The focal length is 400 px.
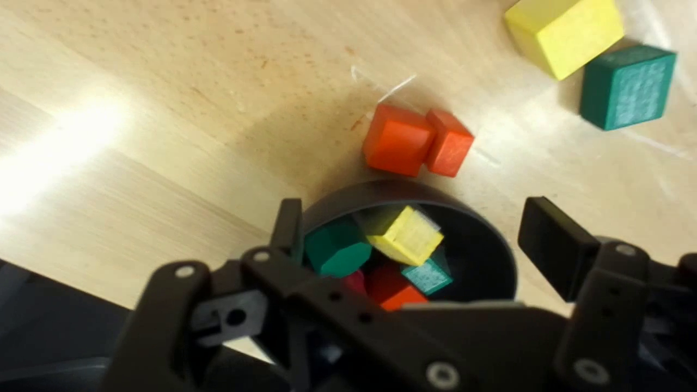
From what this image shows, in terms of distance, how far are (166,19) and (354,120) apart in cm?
12.0

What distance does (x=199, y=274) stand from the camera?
0.10m

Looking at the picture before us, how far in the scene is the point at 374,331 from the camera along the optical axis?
0.251 feet

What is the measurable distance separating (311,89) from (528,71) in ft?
0.45

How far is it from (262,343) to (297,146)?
0.17 m

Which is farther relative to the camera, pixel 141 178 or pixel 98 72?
pixel 141 178

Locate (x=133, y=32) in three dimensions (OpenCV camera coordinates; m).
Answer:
(-0.118, -0.091, 0.218)

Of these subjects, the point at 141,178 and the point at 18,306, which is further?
the point at 18,306

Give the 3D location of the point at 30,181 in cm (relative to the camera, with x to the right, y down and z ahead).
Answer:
(-20.5, -1.1, 25.7)

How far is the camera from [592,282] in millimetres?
94

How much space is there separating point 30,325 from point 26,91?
49.51 inches

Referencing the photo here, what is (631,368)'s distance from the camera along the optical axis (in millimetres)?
74

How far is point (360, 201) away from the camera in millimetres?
221

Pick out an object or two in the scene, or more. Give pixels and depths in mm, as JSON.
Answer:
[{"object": "green block", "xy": [626, 87], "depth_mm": 237}, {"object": "yellow block", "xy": [566, 35], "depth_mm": 210}]

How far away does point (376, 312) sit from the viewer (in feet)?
0.28

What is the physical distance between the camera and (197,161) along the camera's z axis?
0.860 feet

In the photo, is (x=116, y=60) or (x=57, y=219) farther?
(x=57, y=219)

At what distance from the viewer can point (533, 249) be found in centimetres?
15.1
